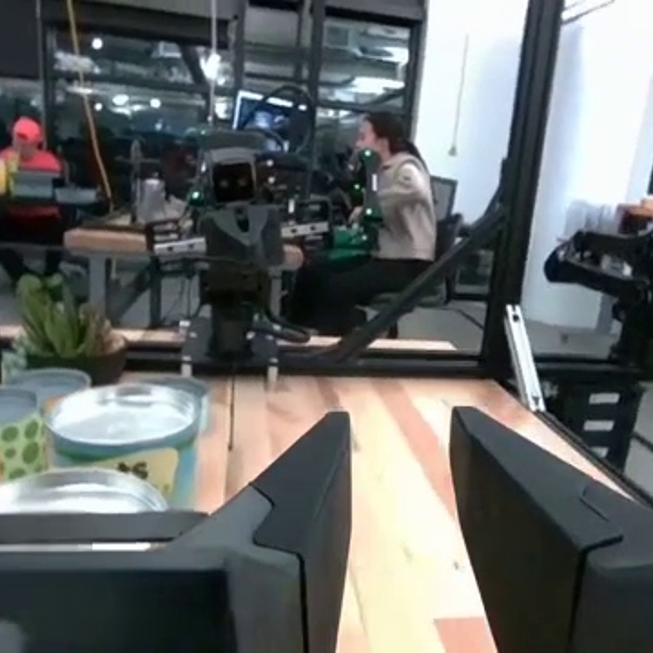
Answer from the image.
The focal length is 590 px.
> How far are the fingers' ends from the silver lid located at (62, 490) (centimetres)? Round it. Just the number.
15
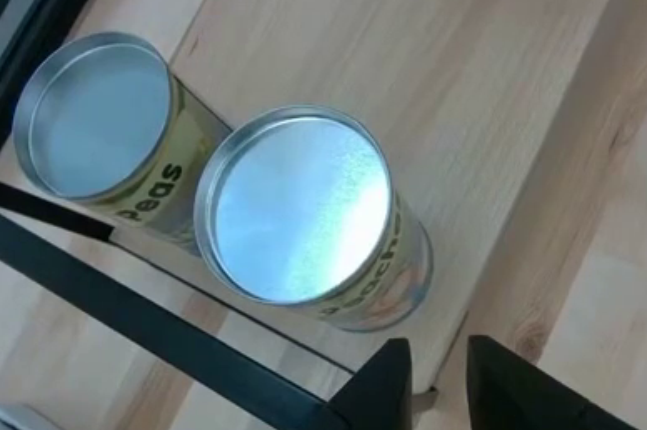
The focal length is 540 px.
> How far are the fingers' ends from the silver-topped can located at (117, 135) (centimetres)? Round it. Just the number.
16
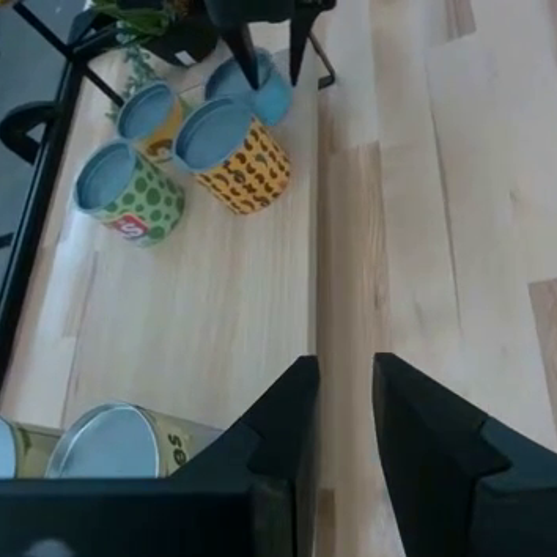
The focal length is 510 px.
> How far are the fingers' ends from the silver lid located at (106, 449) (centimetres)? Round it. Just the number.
16
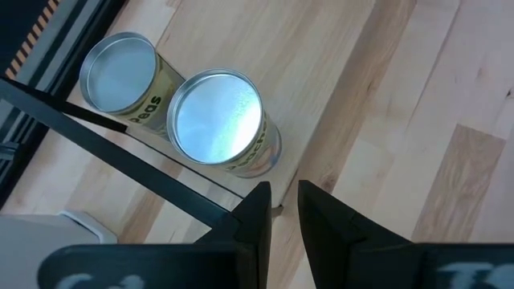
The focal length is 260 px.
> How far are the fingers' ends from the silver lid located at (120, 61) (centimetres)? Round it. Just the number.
18
